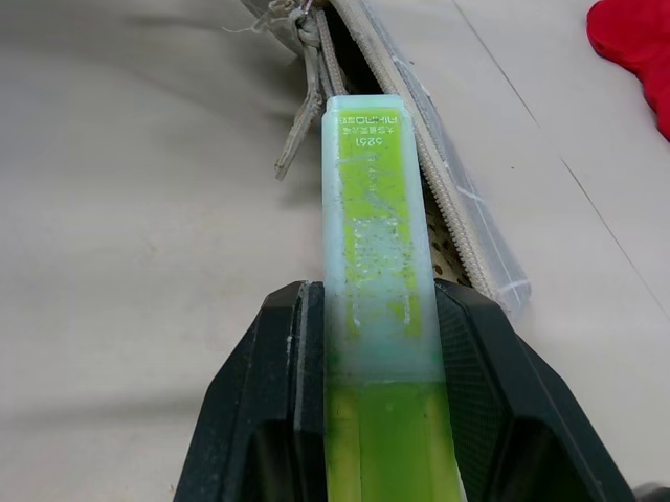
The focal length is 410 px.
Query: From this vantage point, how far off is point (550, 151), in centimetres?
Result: 29.6 centimetres.
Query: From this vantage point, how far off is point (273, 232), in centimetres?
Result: 19.0 centimetres.
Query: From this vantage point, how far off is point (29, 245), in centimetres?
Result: 15.7 centimetres.
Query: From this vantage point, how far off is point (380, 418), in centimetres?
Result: 7.9 centimetres.
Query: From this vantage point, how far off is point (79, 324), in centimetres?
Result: 14.8 centimetres.
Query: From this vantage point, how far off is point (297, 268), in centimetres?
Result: 18.4 centimetres.
